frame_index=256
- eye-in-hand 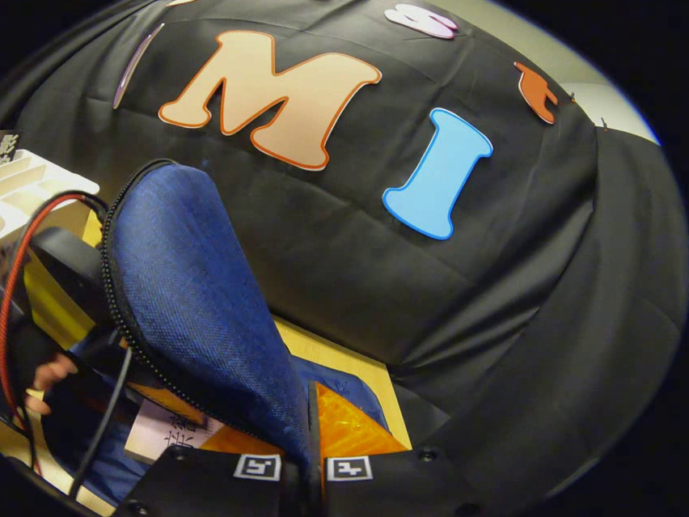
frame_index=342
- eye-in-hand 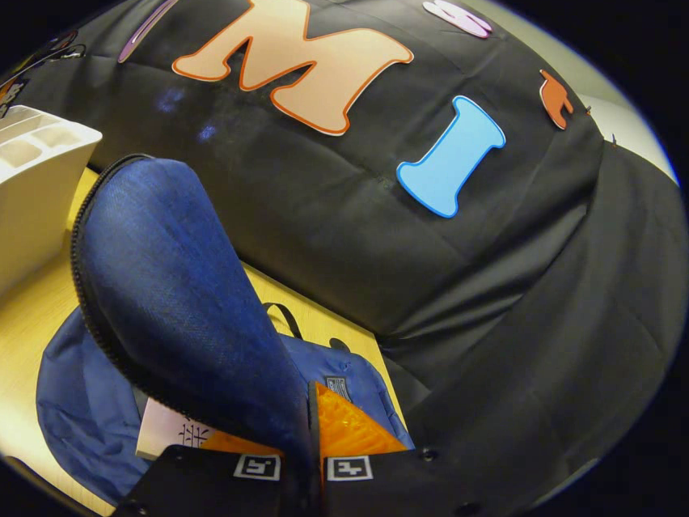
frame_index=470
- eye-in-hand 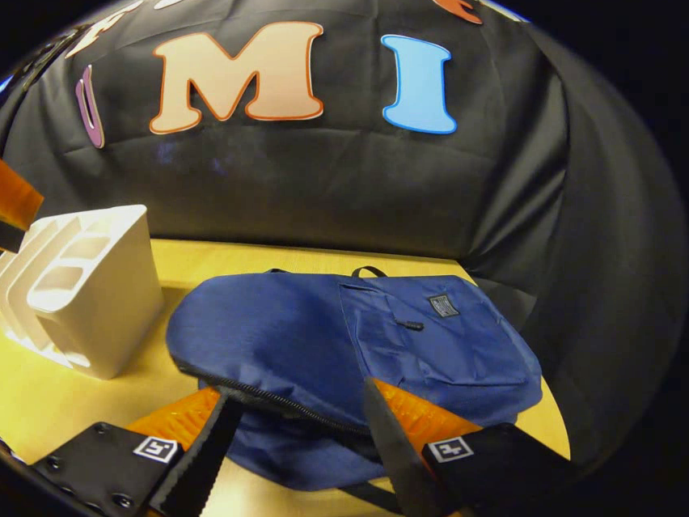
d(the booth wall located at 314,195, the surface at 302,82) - 29.3 centimetres
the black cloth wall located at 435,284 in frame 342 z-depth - 63.3 centimetres
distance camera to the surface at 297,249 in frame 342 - 52.6 centimetres
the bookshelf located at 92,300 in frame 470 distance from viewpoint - 17.0 centimetres
